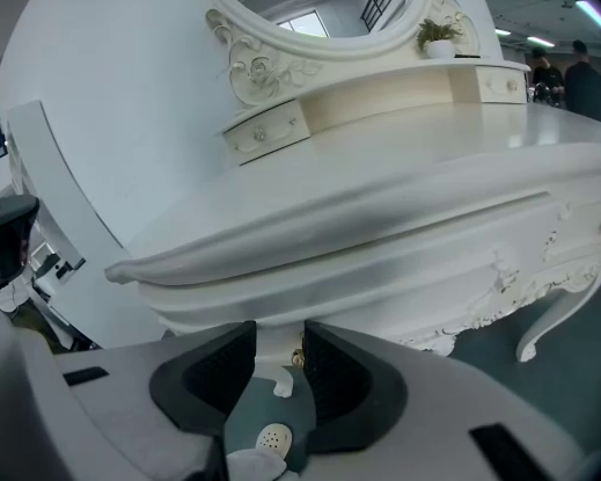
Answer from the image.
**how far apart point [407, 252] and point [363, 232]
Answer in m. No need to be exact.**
0.03 meters

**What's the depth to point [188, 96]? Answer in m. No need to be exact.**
0.35 meters

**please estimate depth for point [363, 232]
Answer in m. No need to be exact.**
0.09 meters

